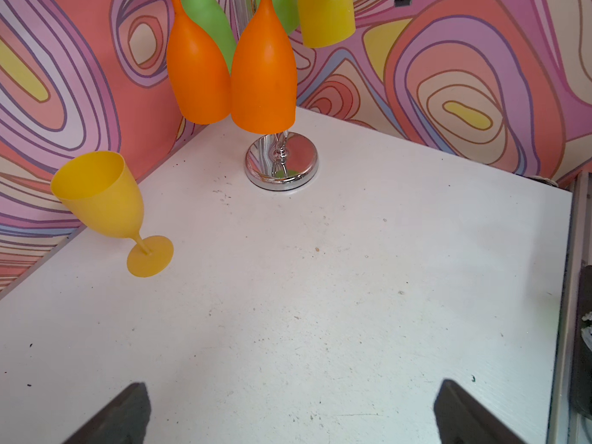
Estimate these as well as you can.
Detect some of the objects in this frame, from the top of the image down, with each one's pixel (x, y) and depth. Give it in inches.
- chrome glass holder stand: [285, 160]; 22.0 in
- yellow plastic goblet: [99, 187]; 15.1 in

